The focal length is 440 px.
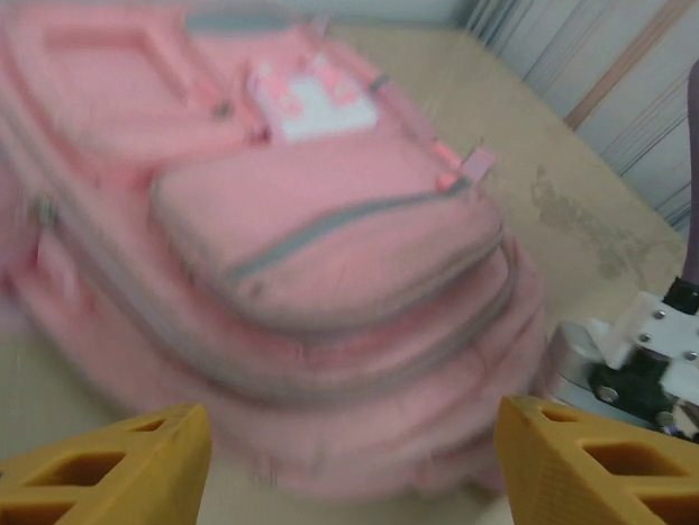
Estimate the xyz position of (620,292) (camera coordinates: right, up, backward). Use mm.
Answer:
(293, -33, -473)

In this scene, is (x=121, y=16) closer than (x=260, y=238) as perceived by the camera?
No

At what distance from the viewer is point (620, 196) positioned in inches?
23.86

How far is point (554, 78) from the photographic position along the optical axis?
737mm

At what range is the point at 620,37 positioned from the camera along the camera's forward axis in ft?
2.127

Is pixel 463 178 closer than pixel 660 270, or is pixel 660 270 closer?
pixel 463 178

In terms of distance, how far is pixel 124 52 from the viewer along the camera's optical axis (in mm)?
319

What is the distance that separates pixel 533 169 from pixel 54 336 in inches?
21.15

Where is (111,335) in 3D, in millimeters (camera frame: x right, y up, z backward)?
(-131, -40, -239)

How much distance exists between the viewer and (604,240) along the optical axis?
0.522 m

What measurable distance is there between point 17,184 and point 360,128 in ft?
0.778

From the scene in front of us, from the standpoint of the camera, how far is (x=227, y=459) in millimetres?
240

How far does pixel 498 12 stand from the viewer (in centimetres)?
77.9

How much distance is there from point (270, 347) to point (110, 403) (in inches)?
4.20

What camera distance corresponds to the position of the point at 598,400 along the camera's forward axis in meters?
0.164

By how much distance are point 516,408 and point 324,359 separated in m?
0.142

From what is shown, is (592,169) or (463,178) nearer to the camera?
(463,178)
